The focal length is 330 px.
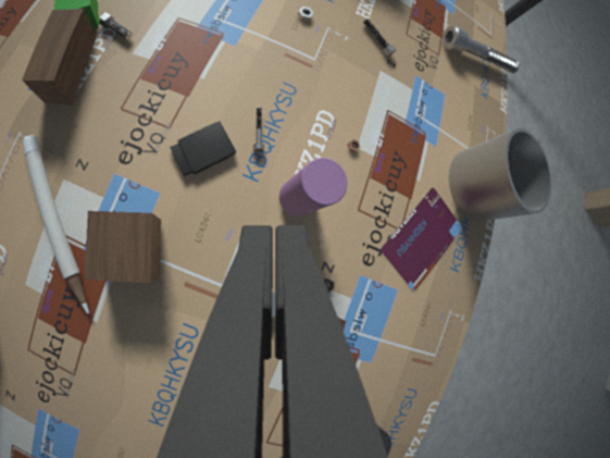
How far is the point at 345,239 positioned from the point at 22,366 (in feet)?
0.96

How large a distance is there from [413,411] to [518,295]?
131.8 centimetres

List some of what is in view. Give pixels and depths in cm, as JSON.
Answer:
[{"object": "cylinder", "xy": [313, 187], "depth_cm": 19.7}, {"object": "card", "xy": [422, 239], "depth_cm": 29.2}, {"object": "cube", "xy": [123, 246], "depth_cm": 18.0}, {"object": "plug", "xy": [202, 149], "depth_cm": 23.3}, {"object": "block", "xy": [60, 57], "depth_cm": 16.9}, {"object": "bolt", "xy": [259, 133], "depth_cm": 24.7}]

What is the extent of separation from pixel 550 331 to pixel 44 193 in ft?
6.50

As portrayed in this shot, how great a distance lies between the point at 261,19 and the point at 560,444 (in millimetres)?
2712

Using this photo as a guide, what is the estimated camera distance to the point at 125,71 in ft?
0.74

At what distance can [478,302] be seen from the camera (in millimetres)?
1190

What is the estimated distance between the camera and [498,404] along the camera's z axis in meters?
1.22

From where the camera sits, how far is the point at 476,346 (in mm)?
1179

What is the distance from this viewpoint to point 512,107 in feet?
4.47

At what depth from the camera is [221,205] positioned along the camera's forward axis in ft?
0.80

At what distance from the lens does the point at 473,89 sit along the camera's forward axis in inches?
13.18

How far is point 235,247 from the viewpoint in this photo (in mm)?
244

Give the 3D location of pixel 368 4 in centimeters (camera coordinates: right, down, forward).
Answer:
(7.5, -24.3, 30.1)

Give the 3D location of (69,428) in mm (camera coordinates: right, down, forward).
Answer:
(-190, 170, 190)

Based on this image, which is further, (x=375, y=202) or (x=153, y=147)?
(x=375, y=202)
